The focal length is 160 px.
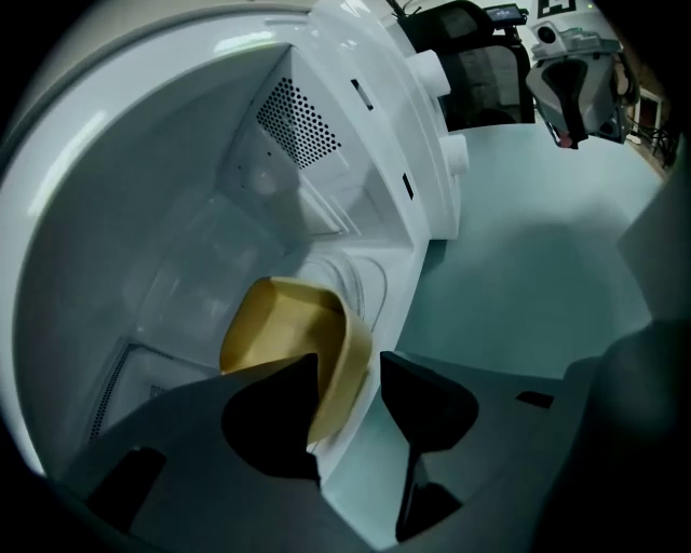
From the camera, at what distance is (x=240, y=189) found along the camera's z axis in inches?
7.27

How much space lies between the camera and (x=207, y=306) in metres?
0.218

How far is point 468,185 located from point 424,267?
172 millimetres

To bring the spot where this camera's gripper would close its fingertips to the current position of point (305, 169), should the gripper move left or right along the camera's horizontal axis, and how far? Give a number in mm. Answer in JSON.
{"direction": "left", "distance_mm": 43}

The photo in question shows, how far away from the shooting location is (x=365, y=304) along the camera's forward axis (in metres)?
0.151

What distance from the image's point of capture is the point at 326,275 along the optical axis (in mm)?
206

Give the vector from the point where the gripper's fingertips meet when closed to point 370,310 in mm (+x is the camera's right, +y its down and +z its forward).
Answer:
(14, -21, 35)

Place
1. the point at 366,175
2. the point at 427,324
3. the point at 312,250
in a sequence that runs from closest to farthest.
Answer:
the point at 366,175 → the point at 427,324 → the point at 312,250

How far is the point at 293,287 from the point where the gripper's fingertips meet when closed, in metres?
0.086

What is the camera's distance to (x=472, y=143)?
0.260m

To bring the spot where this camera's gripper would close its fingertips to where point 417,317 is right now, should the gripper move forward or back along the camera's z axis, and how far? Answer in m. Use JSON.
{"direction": "forward", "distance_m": 0.053}

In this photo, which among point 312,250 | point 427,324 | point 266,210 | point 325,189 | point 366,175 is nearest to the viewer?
point 366,175

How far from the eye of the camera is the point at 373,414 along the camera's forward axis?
5.08 inches

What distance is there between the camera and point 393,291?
0.477 ft

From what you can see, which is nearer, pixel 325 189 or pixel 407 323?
pixel 325 189

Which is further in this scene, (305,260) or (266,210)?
(305,260)

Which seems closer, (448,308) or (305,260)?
(448,308)

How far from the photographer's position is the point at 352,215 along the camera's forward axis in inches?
5.91

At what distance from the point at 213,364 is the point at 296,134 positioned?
0.352 meters

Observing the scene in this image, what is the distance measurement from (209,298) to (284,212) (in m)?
0.192

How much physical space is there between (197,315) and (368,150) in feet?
1.034

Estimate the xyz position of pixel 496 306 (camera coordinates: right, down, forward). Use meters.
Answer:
(0.141, 0.030, 0.121)

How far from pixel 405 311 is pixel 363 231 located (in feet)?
0.297

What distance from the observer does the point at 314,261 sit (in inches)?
9.35

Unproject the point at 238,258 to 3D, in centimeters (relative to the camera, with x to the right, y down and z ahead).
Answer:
(-19.0, -2.8, 25.3)

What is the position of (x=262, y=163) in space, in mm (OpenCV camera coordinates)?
(-80, -106, 128)

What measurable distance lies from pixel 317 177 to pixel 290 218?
3.63 inches
